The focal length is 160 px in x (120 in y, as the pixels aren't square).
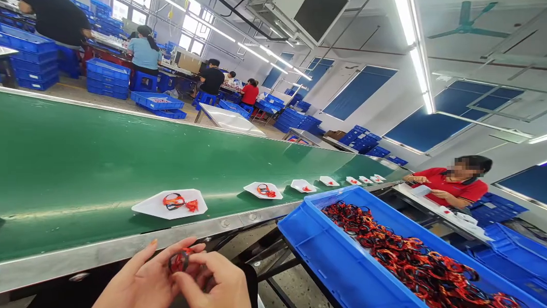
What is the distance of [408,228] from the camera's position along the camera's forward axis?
579 millimetres

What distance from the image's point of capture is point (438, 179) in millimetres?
1874

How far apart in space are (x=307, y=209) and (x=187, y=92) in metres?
4.234

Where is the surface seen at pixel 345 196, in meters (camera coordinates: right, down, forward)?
(0.270, 0.217, 0.680)

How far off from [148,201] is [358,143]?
293.98 inches

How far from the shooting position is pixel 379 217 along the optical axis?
0.623m

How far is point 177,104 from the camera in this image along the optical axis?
2.485 m

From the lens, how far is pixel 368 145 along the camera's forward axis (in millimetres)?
7667

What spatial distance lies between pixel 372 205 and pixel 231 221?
1.725ft

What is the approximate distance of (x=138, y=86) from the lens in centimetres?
240.5

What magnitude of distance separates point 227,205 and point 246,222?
0.075 meters

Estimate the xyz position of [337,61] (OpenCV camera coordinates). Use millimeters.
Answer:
(2630, -5187, 7623)

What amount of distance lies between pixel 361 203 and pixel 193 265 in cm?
61.3

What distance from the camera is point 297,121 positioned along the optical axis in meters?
4.707

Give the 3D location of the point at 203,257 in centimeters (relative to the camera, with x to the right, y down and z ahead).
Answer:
(-10.0, 19.5, 21.2)

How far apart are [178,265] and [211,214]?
0.136 metres

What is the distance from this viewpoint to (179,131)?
630 mm

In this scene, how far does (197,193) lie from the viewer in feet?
1.167
